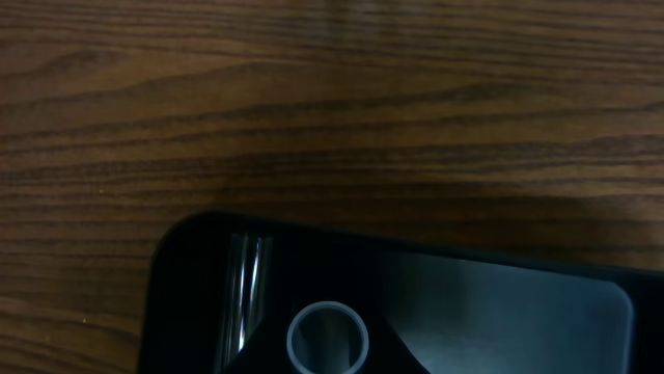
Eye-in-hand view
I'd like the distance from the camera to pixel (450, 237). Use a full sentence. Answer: Relative to the camera, pixel (450, 237) sits at a depth of 0.141 m.
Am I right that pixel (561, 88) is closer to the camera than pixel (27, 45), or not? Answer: yes
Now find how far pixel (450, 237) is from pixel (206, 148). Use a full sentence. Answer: The actual distance between pixel (206, 148) and pixel (450, 237) is close to 0.115 m.
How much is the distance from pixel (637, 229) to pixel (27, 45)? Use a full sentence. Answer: The real-world distance between pixel (637, 229) and pixel (27, 45) is approximately 0.290 m.
